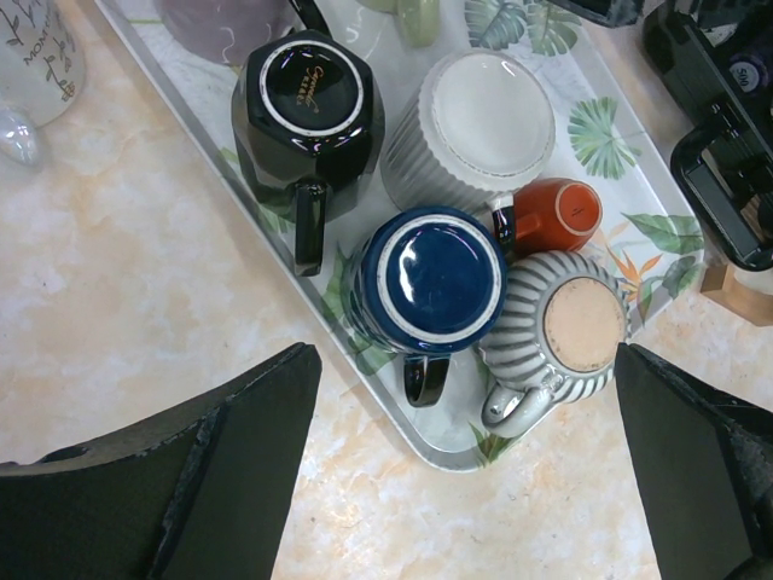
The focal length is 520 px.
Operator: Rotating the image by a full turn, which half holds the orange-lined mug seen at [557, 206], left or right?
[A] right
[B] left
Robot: [A]
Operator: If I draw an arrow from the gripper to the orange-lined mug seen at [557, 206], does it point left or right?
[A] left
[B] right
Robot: [B]
